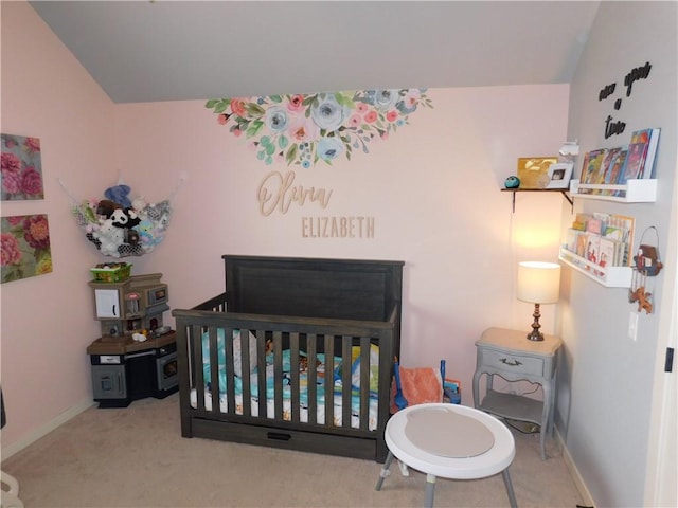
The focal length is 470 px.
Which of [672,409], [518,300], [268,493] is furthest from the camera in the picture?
[518,300]

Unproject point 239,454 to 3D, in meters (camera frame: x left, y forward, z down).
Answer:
(0.55, 2.58, 1.11)

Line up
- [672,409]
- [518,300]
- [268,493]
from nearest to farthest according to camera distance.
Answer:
[672,409], [268,493], [518,300]

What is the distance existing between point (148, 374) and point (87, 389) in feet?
1.39

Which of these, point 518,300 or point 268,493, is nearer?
point 268,493

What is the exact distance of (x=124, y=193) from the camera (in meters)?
3.19

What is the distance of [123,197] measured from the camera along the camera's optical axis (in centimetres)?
320

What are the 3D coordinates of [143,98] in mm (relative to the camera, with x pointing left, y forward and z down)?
(1352, 3230, -1073)

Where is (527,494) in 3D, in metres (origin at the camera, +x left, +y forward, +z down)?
(-0.90, 2.24, 1.16)

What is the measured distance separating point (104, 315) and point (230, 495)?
154 centimetres

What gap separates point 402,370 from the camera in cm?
292

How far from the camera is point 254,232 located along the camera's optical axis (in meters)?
3.25

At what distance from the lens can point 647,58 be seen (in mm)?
1692

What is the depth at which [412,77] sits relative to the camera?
279cm

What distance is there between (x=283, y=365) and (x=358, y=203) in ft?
3.72

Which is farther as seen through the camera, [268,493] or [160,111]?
[160,111]

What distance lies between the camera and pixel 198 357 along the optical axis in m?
2.67

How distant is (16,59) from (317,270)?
6.78 ft

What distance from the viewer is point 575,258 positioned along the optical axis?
7.11 ft

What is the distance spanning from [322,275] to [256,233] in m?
0.55

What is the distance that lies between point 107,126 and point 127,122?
0.14 m

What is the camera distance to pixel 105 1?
2.48 meters
